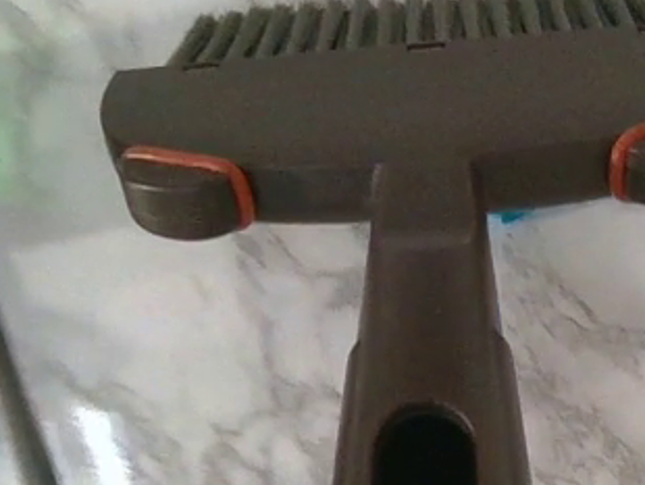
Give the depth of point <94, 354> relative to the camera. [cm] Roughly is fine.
About 24 centimetres from the camera.
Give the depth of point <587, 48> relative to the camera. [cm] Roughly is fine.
About 16 centimetres from the camera.
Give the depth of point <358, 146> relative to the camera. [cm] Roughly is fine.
About 15 centimetres from the camera.
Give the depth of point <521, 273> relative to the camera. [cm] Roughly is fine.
About 24 centimetres from the camera.
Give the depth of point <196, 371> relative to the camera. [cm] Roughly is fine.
About 24 centimetres from the camera.
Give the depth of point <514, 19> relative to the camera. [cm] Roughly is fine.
About 18 centimetres from the camera.
